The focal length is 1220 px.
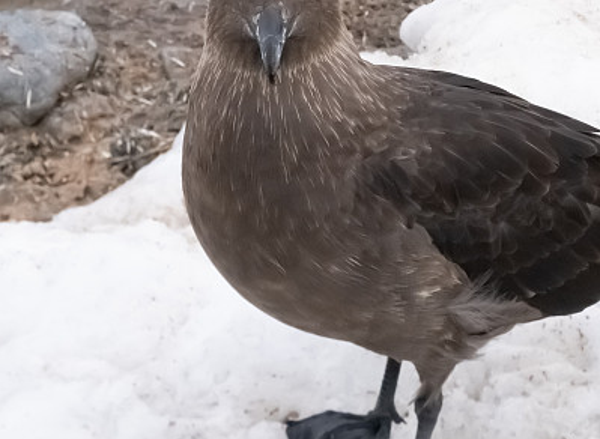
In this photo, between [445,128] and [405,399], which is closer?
[445,128]

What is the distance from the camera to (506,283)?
10.5 ft

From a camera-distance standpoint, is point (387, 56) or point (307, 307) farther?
point (387, 56)

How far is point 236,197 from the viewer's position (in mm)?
3000

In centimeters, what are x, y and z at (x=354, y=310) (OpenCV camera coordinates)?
(13, 22, 302)

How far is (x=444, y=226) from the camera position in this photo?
3091 millimetres

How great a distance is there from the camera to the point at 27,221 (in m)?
5.05

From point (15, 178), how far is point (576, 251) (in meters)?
3.13

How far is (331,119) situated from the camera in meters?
3.05

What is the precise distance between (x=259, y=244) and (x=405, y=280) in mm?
371

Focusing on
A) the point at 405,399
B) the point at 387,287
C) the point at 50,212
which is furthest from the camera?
the point at 50,212

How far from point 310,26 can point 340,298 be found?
69 cm

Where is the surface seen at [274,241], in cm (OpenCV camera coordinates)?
(-6, 5, 297)

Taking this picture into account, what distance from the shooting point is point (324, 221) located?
2954 millimetres

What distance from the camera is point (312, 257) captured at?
2.96 metres

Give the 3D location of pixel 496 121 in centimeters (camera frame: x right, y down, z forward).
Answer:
(52, -26, 327)

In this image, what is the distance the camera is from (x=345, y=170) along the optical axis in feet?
9.93

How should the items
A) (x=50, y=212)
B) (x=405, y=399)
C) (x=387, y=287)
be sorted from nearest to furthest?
(x=387, y=287) < (x=405, y=399) < (x=50, y=212)

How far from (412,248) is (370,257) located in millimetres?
117

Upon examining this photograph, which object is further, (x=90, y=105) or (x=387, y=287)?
(x=90, y=105)

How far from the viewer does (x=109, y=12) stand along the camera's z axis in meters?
6.79

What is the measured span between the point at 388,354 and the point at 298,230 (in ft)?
1.63

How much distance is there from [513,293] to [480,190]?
30 cm
